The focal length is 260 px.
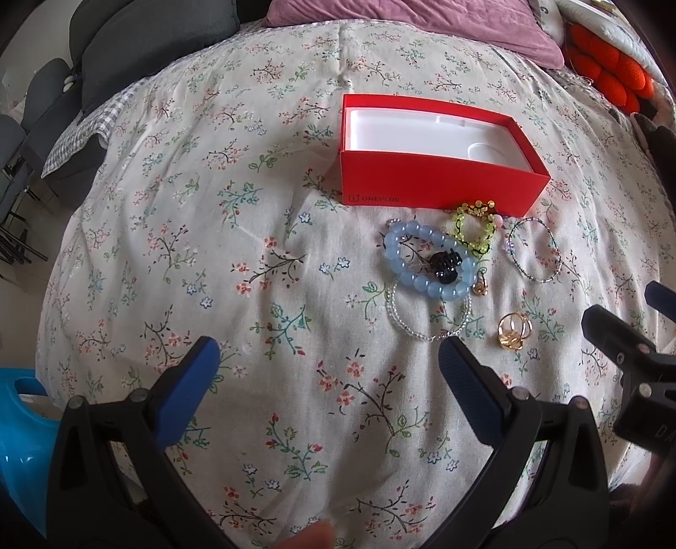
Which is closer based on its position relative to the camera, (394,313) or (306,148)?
(394,313)

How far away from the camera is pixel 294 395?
0.490 feet

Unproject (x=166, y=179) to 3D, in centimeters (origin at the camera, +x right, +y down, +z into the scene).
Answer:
(-19.3, -10.4, 25.8)

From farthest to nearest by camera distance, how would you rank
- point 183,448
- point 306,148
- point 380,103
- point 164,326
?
point 306,148 > point 380,103 > point 164,326 > point 183,448

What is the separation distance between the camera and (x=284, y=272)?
0.621 ft

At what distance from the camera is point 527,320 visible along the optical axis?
15.6 cm

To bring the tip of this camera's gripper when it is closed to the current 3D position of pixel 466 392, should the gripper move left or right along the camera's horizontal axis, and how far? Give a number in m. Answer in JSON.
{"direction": "right", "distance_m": 0.053}

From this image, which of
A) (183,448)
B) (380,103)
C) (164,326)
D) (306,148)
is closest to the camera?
(183,448)

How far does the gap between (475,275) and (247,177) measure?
22.0cm

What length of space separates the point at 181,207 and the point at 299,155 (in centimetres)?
13.2

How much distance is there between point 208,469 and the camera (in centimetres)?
12.6

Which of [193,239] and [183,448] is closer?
[183,448]

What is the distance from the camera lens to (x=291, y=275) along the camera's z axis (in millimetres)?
188

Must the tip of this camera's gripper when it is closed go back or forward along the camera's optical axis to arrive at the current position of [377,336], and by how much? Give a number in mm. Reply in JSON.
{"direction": "forward", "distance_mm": 35}

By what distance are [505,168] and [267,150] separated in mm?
223

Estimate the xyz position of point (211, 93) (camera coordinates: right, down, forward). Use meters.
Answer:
(-0.194, -0.291, 0.337)

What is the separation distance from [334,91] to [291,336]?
0.983 ft

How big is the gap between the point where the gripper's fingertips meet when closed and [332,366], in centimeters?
4.1

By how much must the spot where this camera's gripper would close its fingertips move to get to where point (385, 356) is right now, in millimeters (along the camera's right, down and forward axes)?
(39, 24, 29)

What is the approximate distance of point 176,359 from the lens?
0.16 metres

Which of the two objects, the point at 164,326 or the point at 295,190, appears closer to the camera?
the point at 164,326

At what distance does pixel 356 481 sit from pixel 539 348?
0.542 ft

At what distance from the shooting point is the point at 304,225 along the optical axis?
0.666 ft

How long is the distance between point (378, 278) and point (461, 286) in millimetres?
64

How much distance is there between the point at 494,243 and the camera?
186 mm

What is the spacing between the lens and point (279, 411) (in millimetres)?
145

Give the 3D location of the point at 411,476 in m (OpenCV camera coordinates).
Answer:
(0.053, 0.133, 0.118)
